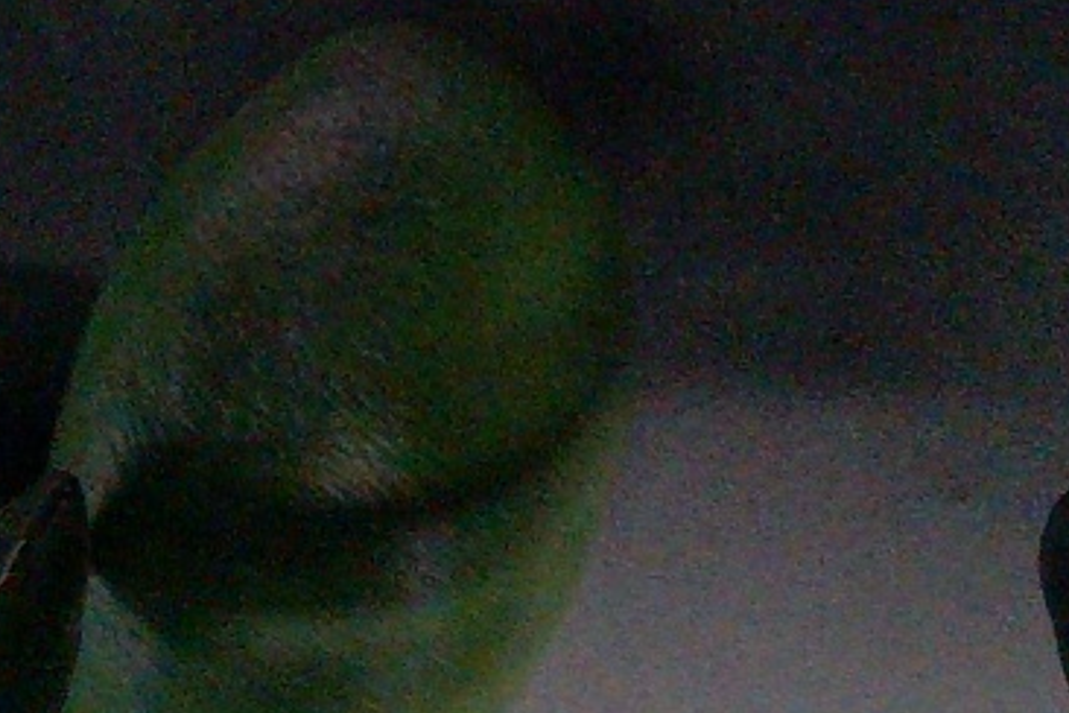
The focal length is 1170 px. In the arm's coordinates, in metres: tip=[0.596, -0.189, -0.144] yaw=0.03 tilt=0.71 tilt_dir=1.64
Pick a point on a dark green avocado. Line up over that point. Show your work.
Dark green avocado: pixel (325, 483)
Going straight down, the gripper lands at: (555, 521)
Gap right in the image ≈ -0.020 m
Gap up in the image ≈ 0.003 m
Image right, in the arm's axes = (cos(yaw), sin(yaw)) = (cos(0.03), sin(0.03)) = (1.000, 0.030)
Image up, in the arm's axes = (-sin(yaw), cos(yaw)) = (-0.030, 1.000)
Move = gap right × image right + gap up × image up = -0.020 × (1.000, 0.030) + 0.003 × (-0.030, 1.000) = (-0.020, 0.002) m
New position = tip + move = (0.596, -0.189) + (-0.020, 0.002) = (0.576, -0.187) m
Distance to move = √((-0.020)² + 0.002²) = 0.02010 m
Already lined up (within 0.02 m)? 0.02010 ≥ 0.02, so no
